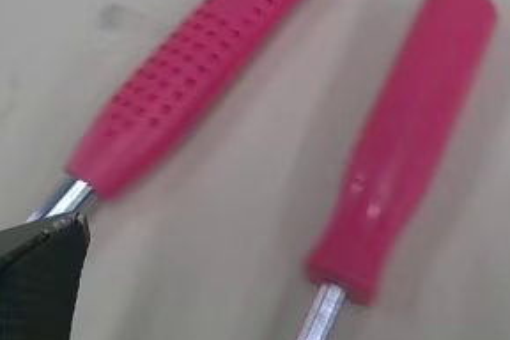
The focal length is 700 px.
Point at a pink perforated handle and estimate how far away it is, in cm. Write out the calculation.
Location: (413, 119)
Endpoints: (367, 122), (440, 154)
Size in pixels = √((440 − 367)² + (154 − 122)²) = 80 px
True size ≈ 1.8 cm
Distance from the camera = focal length × true size ÷ size in pixels = 700 × 1.8 ÷ 80 = 15.8 cm
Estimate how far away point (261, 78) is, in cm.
18.5
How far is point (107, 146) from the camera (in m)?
0.169
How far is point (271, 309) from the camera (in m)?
0.158
